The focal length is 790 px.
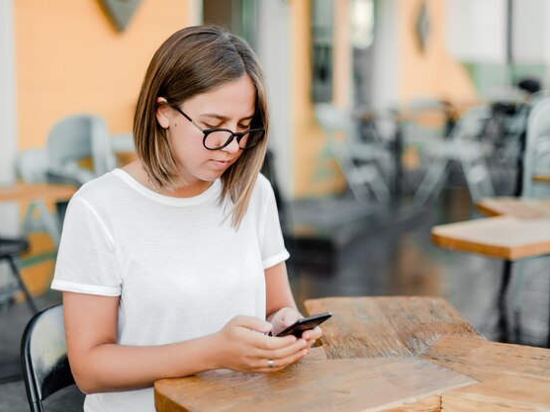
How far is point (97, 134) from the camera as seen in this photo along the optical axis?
4264mm

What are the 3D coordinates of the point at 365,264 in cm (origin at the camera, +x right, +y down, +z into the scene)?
(65, 42, 567)

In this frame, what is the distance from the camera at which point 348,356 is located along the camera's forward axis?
1.39 meters

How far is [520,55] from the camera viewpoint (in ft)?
54.5

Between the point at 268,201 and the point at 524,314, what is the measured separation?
3.07m

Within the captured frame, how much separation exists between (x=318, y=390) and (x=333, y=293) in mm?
3659

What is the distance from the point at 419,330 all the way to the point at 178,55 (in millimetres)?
704

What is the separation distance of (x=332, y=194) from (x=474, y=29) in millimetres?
7129

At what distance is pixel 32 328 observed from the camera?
4.68 feet

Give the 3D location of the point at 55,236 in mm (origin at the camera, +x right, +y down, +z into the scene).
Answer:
(-1165, 163, 4176)

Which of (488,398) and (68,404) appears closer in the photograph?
(488,398)

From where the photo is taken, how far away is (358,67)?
33.6ft

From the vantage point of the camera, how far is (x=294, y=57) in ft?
25.6

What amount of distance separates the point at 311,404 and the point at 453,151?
24.9 feet

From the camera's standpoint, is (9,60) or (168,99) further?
(9,60)

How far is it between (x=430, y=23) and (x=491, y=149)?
2.35m

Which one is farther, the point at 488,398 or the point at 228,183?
the point at 228,183

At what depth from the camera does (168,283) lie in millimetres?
1459

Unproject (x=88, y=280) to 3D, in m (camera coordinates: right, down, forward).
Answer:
(-0.33, 0.13, 1.38)

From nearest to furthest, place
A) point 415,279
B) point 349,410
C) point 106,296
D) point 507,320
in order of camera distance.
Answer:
point 349,410
point 106,296
point 507,320
point 415,279

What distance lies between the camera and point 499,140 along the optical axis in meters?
11.3

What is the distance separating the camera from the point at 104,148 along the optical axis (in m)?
4.26

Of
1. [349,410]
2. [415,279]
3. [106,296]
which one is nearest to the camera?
[349,410]
